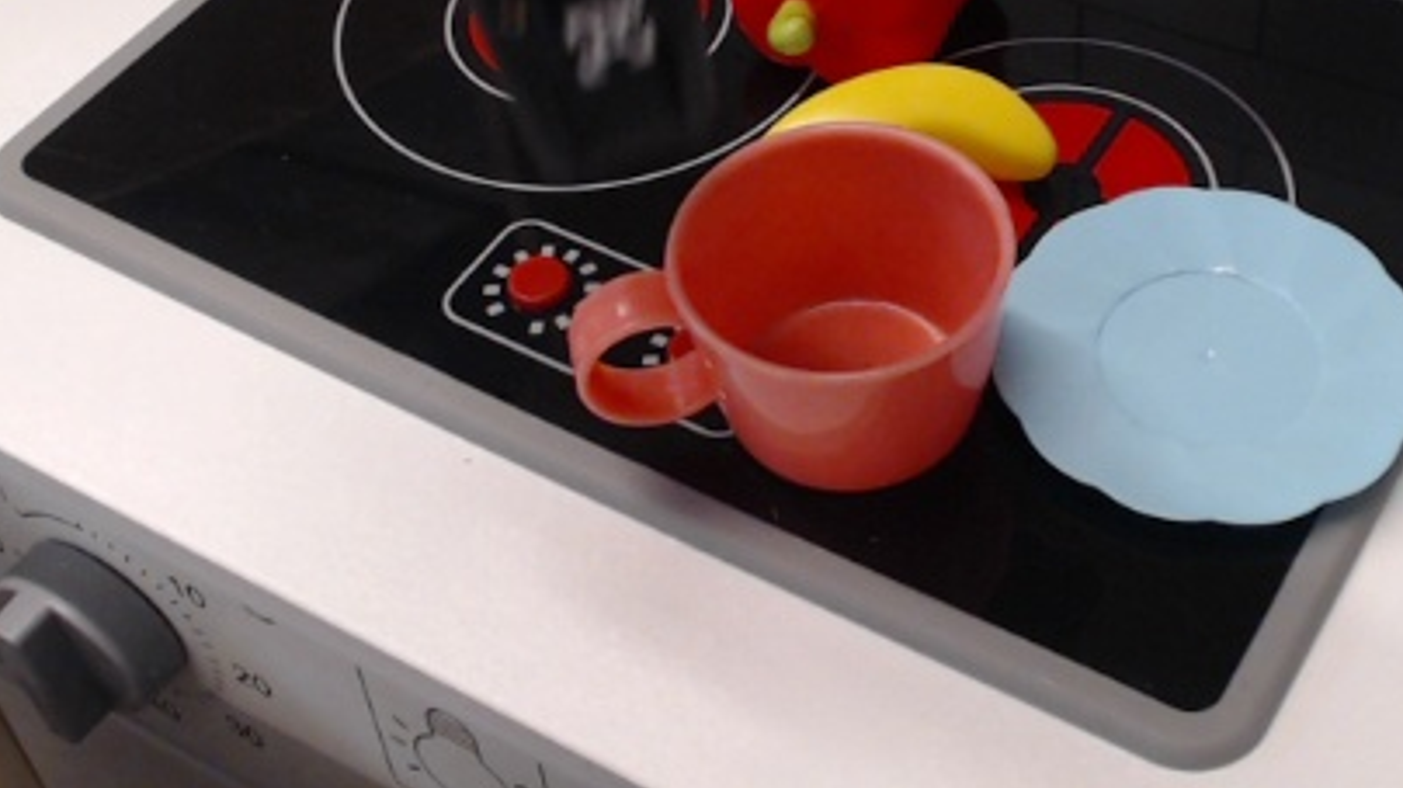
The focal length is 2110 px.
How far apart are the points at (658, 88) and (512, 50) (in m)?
0.033
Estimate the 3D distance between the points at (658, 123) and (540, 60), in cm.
3.3
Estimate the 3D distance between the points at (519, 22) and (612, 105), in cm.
3.2
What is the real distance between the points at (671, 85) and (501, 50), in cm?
3.5
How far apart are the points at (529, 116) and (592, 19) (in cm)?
2.8
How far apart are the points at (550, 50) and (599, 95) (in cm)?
2.3
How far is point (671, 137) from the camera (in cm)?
31.5
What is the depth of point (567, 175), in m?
0.307
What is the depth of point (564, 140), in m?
0.298
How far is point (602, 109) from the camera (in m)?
0.305
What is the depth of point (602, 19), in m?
0.271
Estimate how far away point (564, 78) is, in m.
0.298
